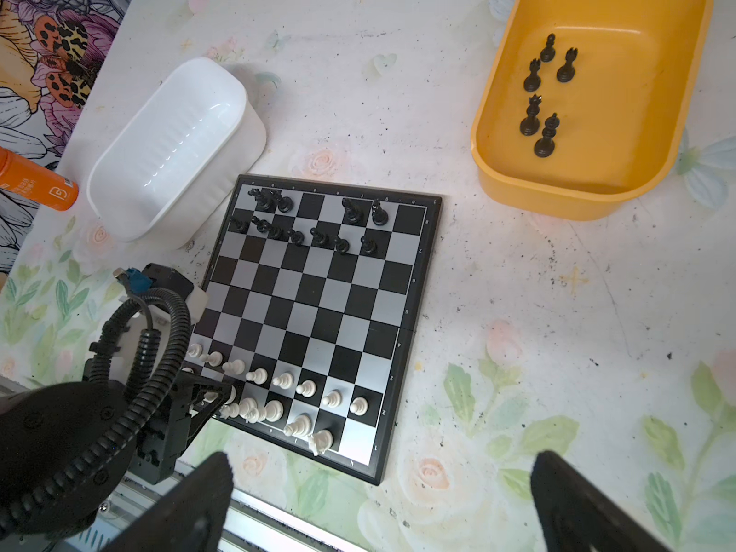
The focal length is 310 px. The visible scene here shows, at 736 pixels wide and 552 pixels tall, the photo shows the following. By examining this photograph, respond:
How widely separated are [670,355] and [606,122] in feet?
0.748

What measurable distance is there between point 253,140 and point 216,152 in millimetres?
54

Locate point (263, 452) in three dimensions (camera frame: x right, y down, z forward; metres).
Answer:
(-0.117, 0.186, 0.344)

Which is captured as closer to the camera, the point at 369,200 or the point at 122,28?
the point at 369,200

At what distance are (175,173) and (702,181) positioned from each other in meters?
0.657

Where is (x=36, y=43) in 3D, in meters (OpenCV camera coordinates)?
(-0.602, -0.397, 0.615)

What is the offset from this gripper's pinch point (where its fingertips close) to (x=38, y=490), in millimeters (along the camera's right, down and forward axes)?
(-138, 27, 37)

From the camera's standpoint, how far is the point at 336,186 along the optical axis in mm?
389

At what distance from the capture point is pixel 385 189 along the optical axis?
15.21 inches

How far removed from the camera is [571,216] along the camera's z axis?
0.971ft

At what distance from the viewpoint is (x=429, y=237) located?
1.098 ft

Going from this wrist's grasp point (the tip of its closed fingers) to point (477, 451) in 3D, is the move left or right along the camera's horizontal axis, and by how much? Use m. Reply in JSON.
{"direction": "right", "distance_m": 0.101}

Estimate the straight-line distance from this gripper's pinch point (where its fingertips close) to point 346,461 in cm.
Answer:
23.8

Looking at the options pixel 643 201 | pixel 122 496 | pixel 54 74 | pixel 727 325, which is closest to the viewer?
pixel 727 325

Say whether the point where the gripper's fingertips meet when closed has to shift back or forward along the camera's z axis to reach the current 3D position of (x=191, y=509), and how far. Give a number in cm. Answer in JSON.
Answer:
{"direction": "back", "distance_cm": 1.9}

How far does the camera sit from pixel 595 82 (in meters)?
0.338

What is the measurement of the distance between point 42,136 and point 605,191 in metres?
0.937

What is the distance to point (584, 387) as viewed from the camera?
0.884 ft

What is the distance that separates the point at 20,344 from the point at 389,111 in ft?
2.167

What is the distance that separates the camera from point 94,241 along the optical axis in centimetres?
52.0

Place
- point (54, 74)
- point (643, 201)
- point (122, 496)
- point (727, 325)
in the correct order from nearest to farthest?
point (727, 325) → point (643, 201) → point (122, 496) → point (54, 74)

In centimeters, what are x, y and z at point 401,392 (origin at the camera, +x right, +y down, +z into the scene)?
(3.4, 11.1, 30.7)

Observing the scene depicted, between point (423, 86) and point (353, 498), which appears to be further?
point (423, 86)

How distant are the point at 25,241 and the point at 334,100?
59.5 centimetres

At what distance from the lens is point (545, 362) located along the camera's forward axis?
284 mm

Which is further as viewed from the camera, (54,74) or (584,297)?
(54,74)

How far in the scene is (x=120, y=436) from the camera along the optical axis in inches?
5.99
